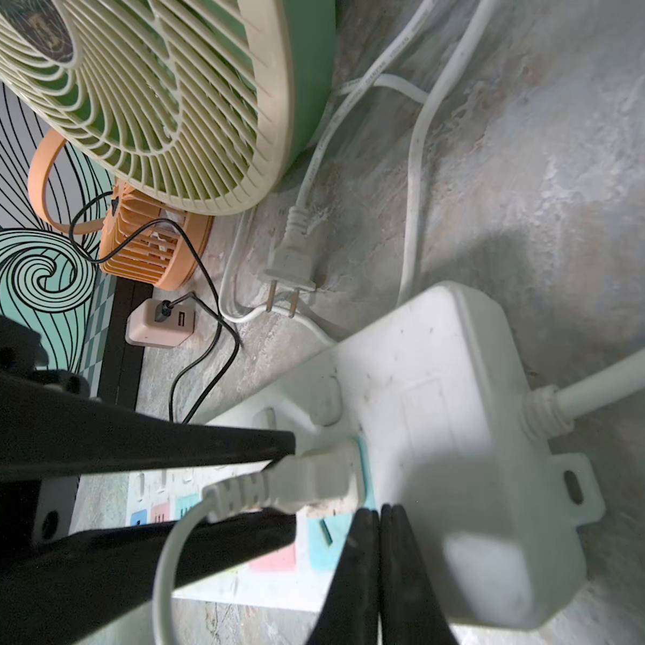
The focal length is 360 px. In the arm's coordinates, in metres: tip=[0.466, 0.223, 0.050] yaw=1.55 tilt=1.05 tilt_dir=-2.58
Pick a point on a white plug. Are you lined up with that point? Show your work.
White plug: pixel (318, 478)
Going straight down, the gripper lands at: (461, 509)
Error right in the image ≈ -0.023 m
Error up in the image ≈ 0.010 m
Image right, in the arm's axes = (cos(yaw), sin(yaw)) = (cos(1.55), sin(1.55)) = (0.021, 1.000)
Image up, in the arm's axes = (-sin(yaw), cos(yaw)) = (-1.000, 0.021)
Move = error right · image right + error up · image up = -0.023 · (0.021, 1.000) + 0.010 · (-1.000, 0.021) = (-0.010, -0.023) m
Goal = tip + move = (0.466, 0.223) + (-0.010, -0.023) = (0.456, 0.200) m
Length of the move = √((-0.010)² + (-0.023)²) = 0.025 m
Lined up (within 0.02 m)? 0.025 ≥ 0.02, so no
